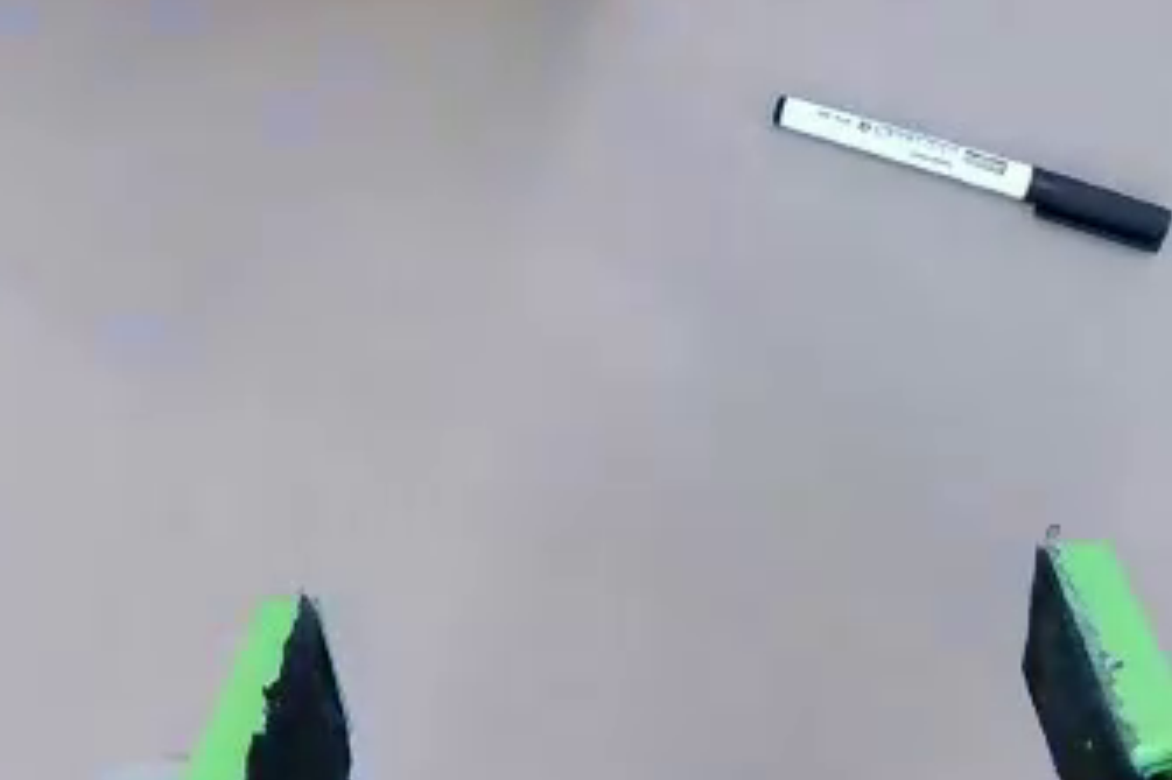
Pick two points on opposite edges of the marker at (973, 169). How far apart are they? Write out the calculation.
Actual size ≈ 13.8 cm
Opposite edges: (779, 104), (1167, 234)
Size in pixels = √((1167 - 779)² + (234 - 104)²) = 409 px
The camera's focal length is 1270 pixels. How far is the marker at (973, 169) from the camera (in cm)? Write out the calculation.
Depth = focal length · actual size / size in pixels = 1270 · 13.8 / 409 = 42.9 cm
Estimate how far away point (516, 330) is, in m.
0.43
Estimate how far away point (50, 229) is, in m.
0.47
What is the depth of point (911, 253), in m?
0.41
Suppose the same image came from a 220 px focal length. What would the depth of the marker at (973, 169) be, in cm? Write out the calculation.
Depth = focal length · actual size / size in pixels = 220 · 13.8 / 409 = 7.4 cm
